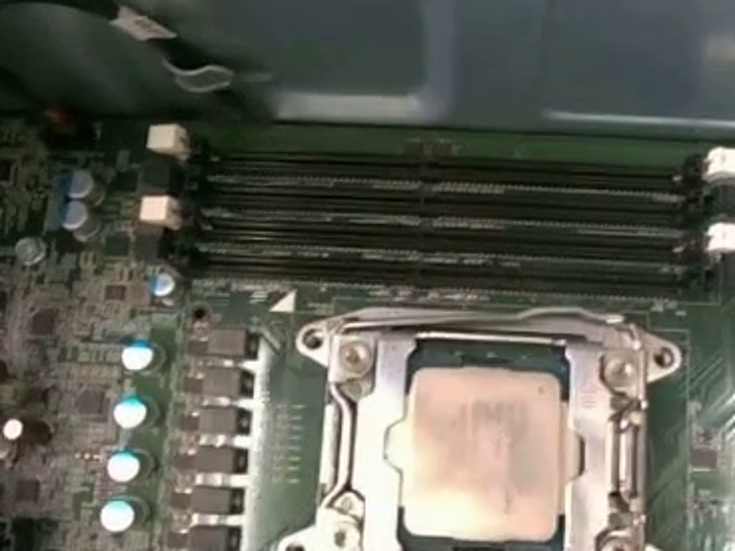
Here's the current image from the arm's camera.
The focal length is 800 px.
Question: If I'm looking through this camera, how far away is the surface at x=376, y=334 (cm)?
Answer: 21.1cm

Question: Tell which is farther away: the surface at x=300, y=0 or the surface at x=182, y=412.
Answer: the surface at x=182, y=412

Question: What is the depth value of the cpu cover near x=486, y=454 (cm)?
Answer: 19.5cm

Question: How far would I have to move to get from the cpu cover near x=486, y=454 to the surface at x=474, y=352 in a straight line (cm)?
Answer: 2.7cm

